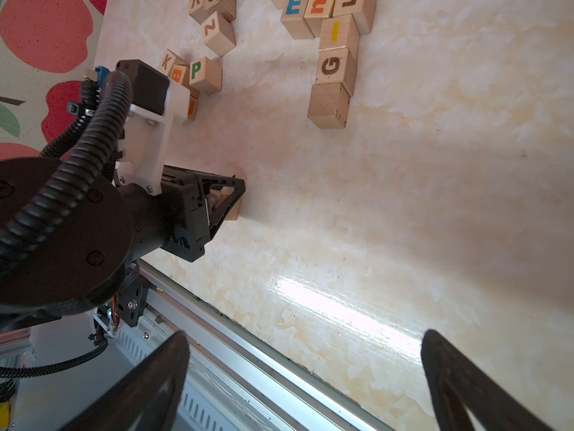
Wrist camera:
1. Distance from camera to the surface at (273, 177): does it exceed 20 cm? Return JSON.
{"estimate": true}
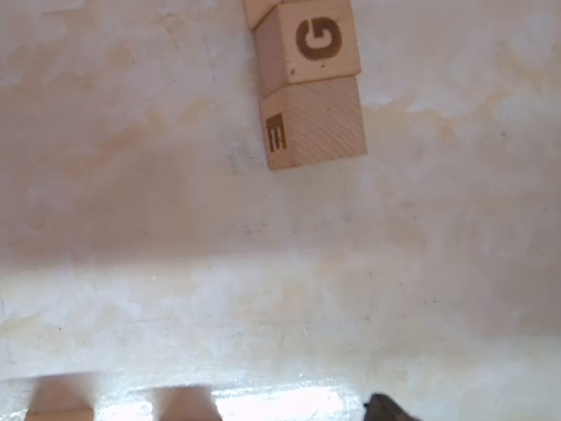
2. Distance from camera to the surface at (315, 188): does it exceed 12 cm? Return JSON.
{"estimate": true}
